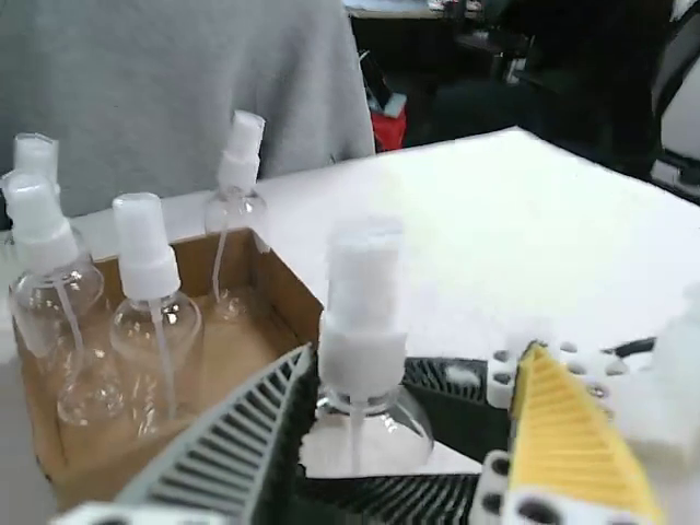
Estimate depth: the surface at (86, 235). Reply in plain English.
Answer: I'd estimate 0.441 m.
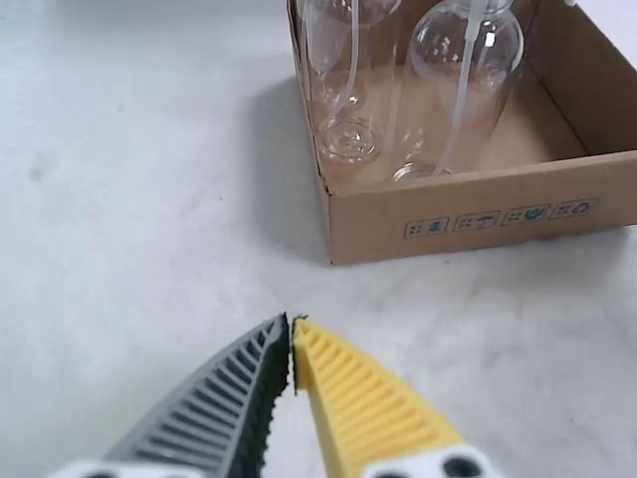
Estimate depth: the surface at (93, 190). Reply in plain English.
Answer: I'd estimate 0.255 m.
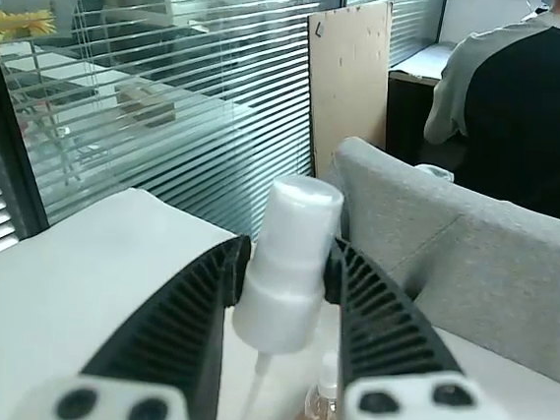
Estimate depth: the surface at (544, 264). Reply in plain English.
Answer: I'd estimate 0.480 m.
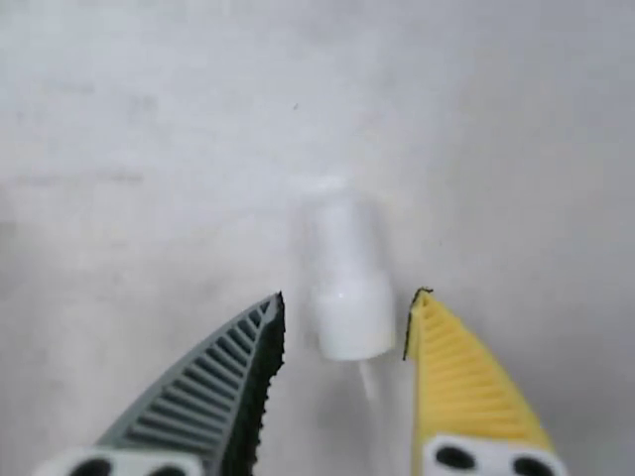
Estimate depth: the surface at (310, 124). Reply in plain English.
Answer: I'd estimate 0.133 m.
